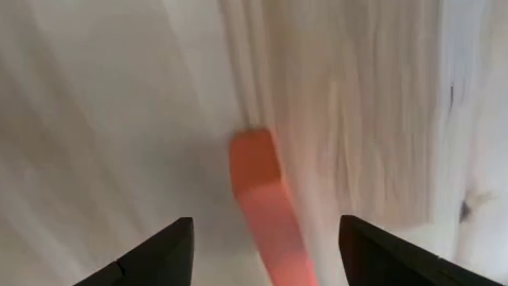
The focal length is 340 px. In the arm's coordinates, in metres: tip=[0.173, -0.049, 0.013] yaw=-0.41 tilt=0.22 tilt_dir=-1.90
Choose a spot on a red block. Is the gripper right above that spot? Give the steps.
Red block: at (271, 231)
Spot straight below the gripper: (272, 229)
Error right in the picture ≈ -0.001 m
Error up in the picture ≈ 0.002 m
Picture right, in the arm's axes = (cos(yaw), sin(yaw)) = (cos(-0.41), sin(-0.41)) = (0.917, -0.399)
Picture up, in the arm's axes = (-sin(yaw), cos(yaw)) = (0.399, 0.917)
Move = error right × picture right + error up × picture up = -0.001 × (0.917, -0.399) + 0.002 × (0.399, 0.917) = (0.000, 0.002) m
Goal = tip + move = (0.173, -0.049) + (0.000, 0.002) = (0.173, -0.047) m
Distance to move = √(0.000² + 0.002²) = 0.002 m
Lined up (within 0.02 m)? 0.002 < 0.02, so yes
